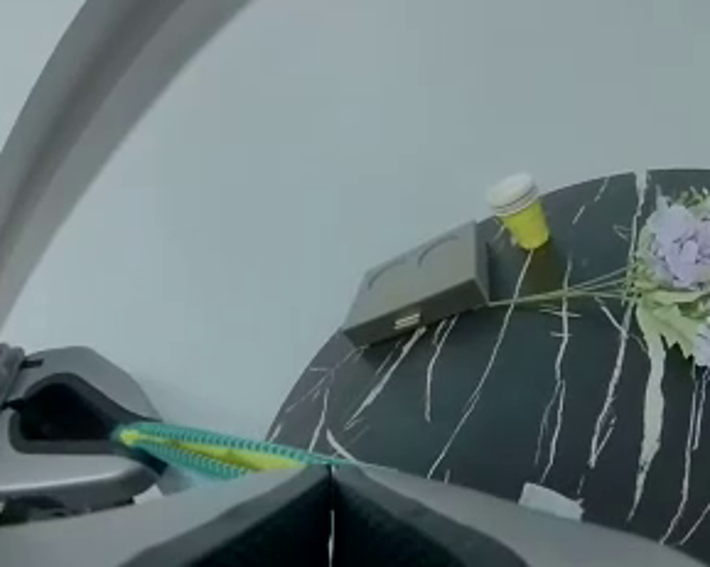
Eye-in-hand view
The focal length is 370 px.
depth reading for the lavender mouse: no lavender mouse in view
zipper pixel: 200,450
